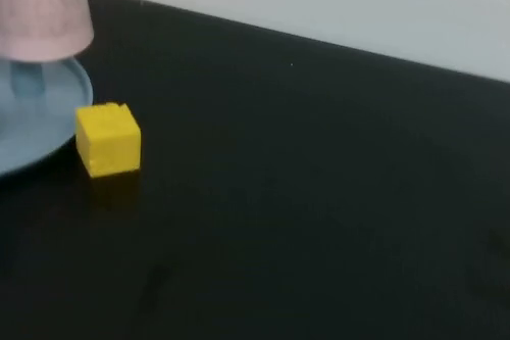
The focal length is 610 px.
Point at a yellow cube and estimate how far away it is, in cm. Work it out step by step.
Pixel: (107, 132)
Endpoints: (103, 104), (113, 172)
Size in the image = √((113 - 103)² + (172 - 104)²) = 69 px
Physical size ≈ 4.3 cm
Depth = focal length × physical size / size in the image = 610 × 4.3 / 69 = 38.0 cm
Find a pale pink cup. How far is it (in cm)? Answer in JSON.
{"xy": [46, 26], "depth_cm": 34.9}
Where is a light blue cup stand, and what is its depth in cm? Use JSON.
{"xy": [42, 94], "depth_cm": 40.4}
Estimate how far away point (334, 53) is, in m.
0.542
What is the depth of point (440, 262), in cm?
39.3
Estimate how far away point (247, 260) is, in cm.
35.5
